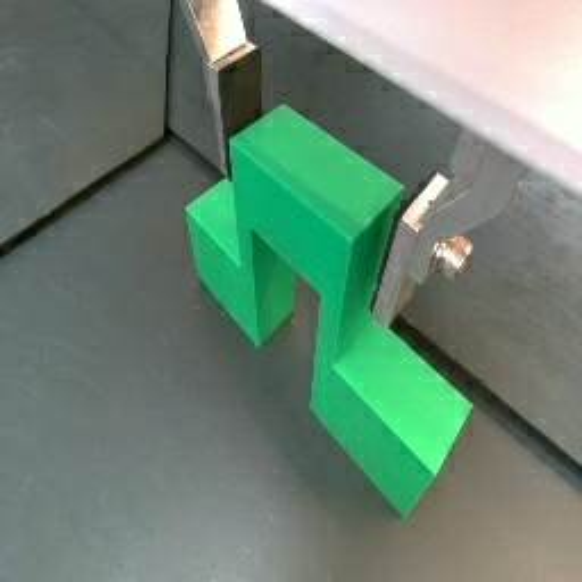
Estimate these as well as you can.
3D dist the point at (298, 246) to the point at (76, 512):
6 in
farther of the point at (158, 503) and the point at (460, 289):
the point at (460, 289)
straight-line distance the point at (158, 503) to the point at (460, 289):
7 in
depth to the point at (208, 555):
6 in
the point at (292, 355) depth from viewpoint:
8 in
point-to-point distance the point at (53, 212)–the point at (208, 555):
9 in
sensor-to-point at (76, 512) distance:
7 in
